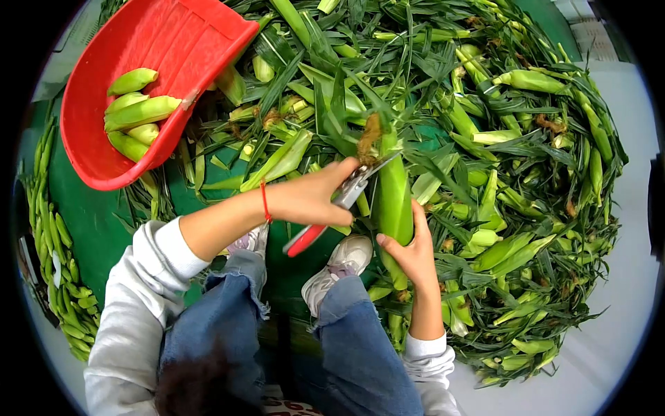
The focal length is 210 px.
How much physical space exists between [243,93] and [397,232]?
1.251 feet

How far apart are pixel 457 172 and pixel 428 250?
0.933 feet

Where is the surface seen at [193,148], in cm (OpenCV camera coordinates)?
(-34.6, -14.1, 40.4)

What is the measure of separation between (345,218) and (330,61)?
317mm

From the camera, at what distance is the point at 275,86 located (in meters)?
0.338

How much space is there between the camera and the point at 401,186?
0.904 ft

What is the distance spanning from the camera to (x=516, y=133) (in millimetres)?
426

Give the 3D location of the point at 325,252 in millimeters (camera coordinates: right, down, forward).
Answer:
(-36, 113, 544)

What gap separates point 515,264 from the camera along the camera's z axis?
46.0cm

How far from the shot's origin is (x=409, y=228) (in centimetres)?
30.4

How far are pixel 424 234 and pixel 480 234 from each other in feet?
1.077

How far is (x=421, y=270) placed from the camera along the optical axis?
29.2 cm

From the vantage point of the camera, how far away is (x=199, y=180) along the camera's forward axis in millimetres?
417

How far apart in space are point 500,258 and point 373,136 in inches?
21.54

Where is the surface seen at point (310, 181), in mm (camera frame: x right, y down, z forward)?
(-32, -29, 237)

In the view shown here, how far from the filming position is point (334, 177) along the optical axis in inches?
9.94

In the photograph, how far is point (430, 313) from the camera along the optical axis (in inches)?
11.62
